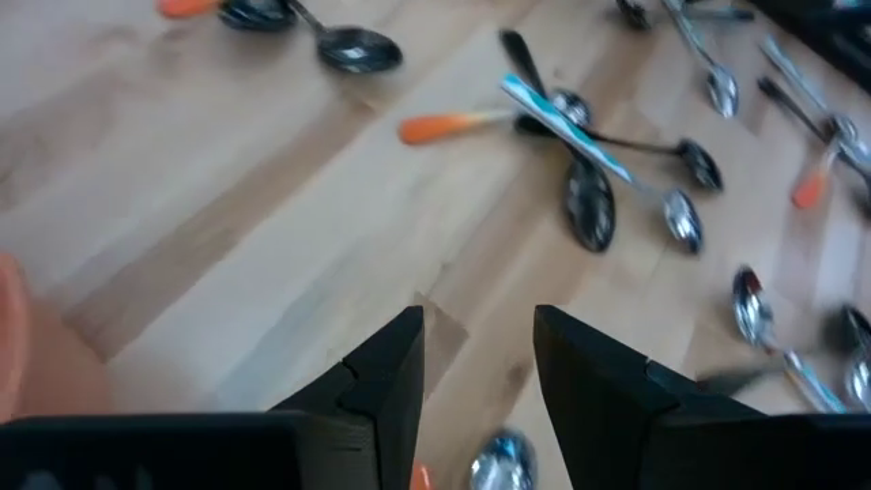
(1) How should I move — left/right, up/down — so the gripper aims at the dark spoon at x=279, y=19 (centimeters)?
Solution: Shift it 11.3 cm to the left and 9.8 cm up.
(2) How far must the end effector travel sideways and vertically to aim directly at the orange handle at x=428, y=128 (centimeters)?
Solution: 1.9 cm to the left and 3.0 cm up in the gripper's own frame.
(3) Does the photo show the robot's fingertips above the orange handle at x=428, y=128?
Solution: No.
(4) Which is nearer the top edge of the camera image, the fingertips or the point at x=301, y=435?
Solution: The fingertips are closer to the top edge than the point at x=301, y=435.
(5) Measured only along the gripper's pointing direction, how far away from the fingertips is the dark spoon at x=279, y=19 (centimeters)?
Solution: 21.6 cm more.
